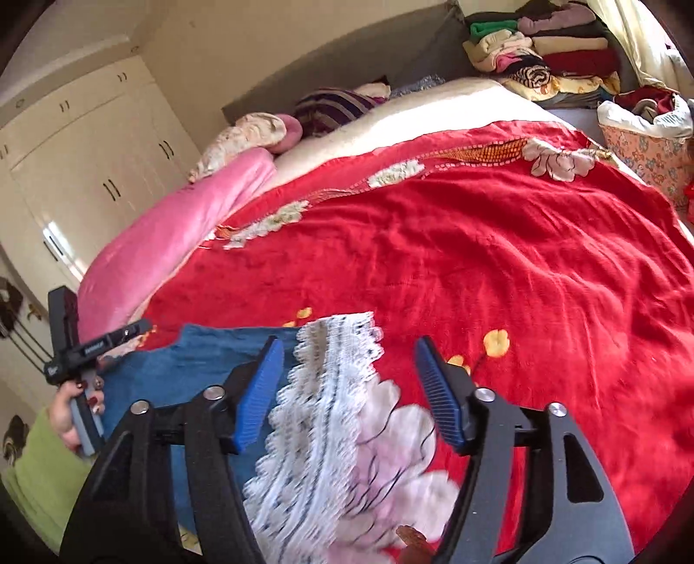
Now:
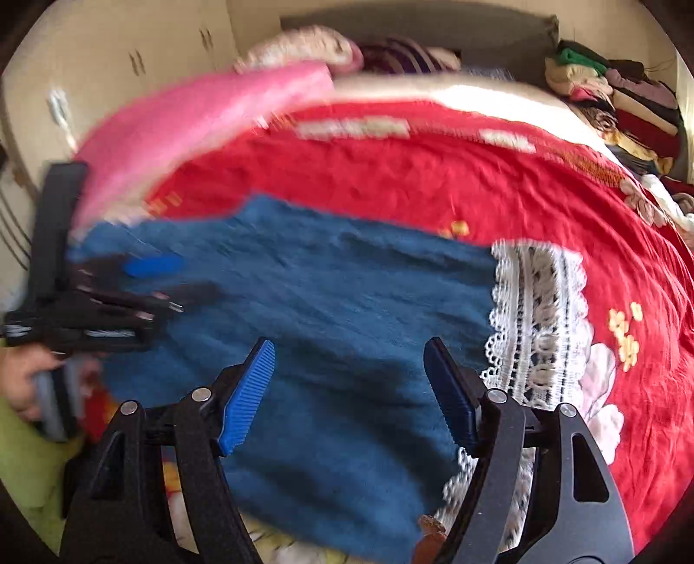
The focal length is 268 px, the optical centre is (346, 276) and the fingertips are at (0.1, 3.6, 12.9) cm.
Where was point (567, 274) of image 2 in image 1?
[342, 341]
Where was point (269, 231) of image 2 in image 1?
[190, 351]
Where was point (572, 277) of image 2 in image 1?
[347, 343]
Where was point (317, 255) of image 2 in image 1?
[209, 366]
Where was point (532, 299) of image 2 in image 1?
[315, 372]
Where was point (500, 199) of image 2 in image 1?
[355, 260]
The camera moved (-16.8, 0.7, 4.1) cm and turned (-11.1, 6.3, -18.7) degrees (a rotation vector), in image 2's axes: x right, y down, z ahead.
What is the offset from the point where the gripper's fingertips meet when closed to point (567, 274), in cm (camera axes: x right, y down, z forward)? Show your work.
In image 1: (342, 341)
Lens distortion: too large to triangulate
Estimated depth ~ 12.5 cm
Right of the camera ~ 13.8 cm
Down from the camera ~ -0.1 cm
From the fingertips = (right, down, depth) - fingertips = (13.8, -0.1, 12.5) - (0.1, 3.6, 12.9) = (13.7, -3.7, -0.4) cm
Between the fingers? no
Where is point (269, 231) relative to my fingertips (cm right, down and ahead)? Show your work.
In image 1: (190, 351)
Lens distortion: too large to triangulate
Estimated depth ~ 22.3 cm
Right of the camera ~ -6.7 cm
Down from the camera ~ -4.0 cm
From the fingertips = (right, down, depth) - fingertips = (-6.7, -4.0, 22.3) - (0.1, 3.6, 12.9) = (-6.8, -7.6, 9.4) cm
Between the fingers? no
